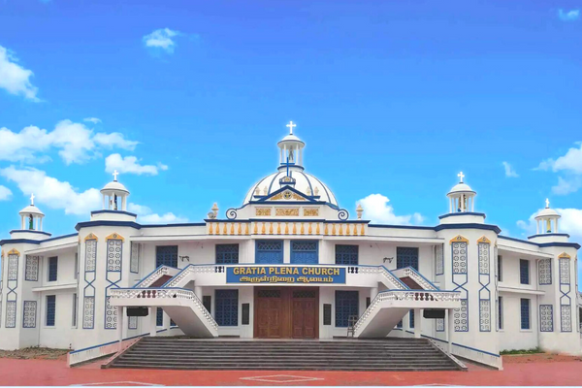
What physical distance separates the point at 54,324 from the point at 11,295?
116 inches

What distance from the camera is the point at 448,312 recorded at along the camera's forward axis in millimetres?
28469

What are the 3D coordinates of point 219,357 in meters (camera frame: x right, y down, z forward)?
(-2.62, 6.01, 25.66)

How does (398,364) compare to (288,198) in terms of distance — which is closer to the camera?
(398,364)

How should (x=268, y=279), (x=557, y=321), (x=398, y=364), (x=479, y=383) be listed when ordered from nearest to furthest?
(x=479, y=383) < (x=398, y=364) < (x=268, y=279) < (x=557, y=321)

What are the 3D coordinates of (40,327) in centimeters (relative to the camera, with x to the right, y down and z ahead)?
(-1335, 710, 3712)

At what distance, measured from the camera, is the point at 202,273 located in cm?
3134

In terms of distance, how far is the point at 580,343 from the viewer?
37.1m

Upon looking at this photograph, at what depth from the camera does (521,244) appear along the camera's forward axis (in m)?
36.2

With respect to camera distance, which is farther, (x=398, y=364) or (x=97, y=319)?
(x=97, y=319)

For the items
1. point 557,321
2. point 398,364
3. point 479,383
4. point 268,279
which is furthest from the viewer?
point 557,321

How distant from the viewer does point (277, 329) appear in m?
32.0

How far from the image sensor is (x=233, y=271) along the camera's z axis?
3097 centimetres

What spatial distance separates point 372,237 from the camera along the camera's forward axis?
32.8 m

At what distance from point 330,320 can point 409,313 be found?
392cm

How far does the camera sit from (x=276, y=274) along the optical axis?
3069 cm

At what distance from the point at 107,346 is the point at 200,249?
7695 millimetres

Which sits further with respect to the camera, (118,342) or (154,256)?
(154,256)

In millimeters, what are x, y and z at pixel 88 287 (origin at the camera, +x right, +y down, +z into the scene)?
(-9389, 4346, 32375)

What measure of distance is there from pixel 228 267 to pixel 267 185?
8004 millimetres

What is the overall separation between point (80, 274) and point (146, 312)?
6.21 meters

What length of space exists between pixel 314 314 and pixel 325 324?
66 cm

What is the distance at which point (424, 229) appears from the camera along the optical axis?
33.8m
